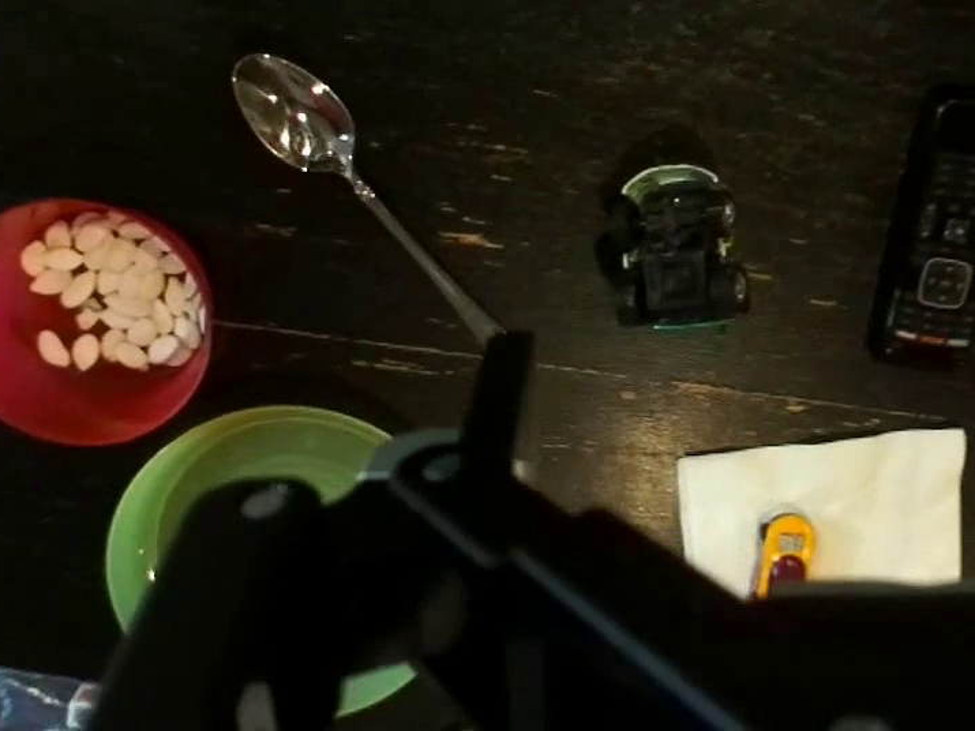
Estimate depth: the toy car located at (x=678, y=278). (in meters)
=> It's roughly 0.487 m from the lens.
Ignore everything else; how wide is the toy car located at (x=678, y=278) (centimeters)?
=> 6.6 cm
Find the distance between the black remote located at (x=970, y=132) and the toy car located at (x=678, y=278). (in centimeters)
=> They're about 16.9 cm apart.
